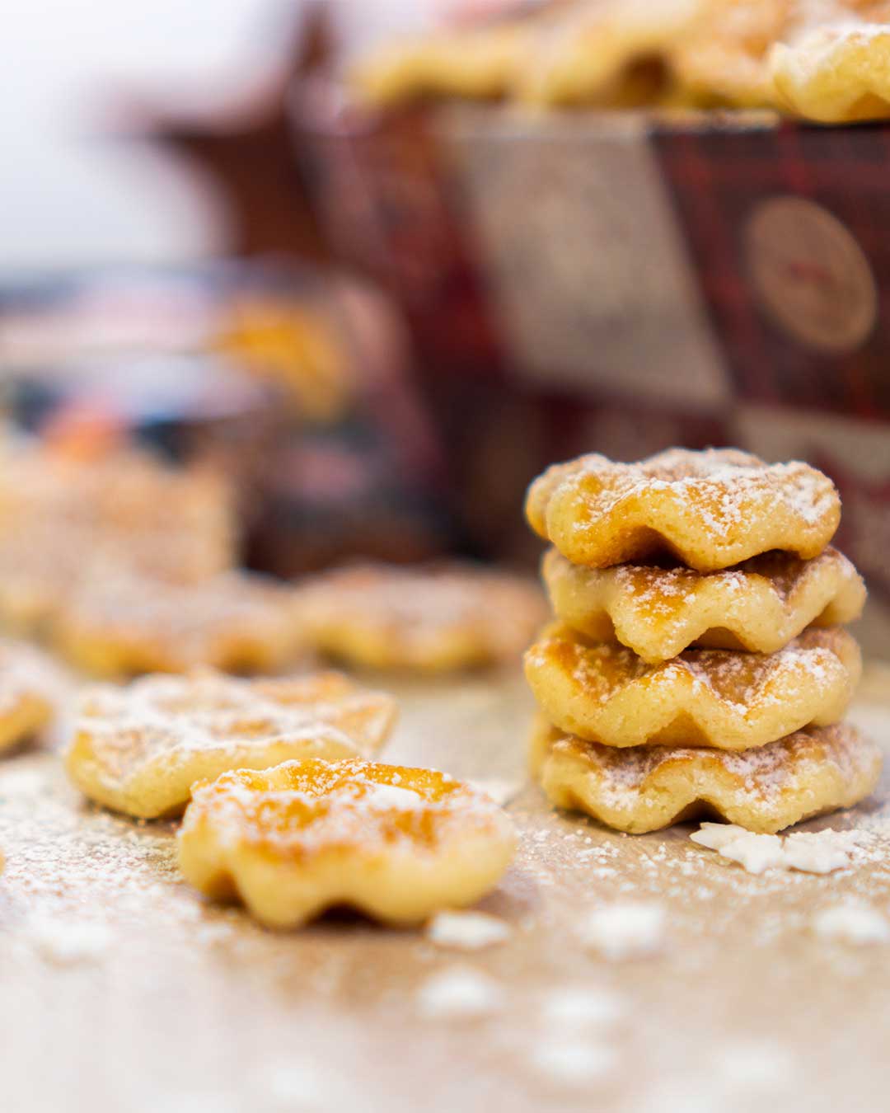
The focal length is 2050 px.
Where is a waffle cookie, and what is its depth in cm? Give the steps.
Location: (708, 777)
Opposite edges: (537, 777), (878, 773)
Span in the image = √((878 - 537)² + (777 - 773)²) = 341 px
Physical span ≈ 5.0 cm
Distance = focal length × physical span / span in the image = 2050 × 5.0 / 341 = 30.1 cm
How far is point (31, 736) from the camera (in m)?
0.363
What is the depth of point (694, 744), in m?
0.302
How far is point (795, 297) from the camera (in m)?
0.363
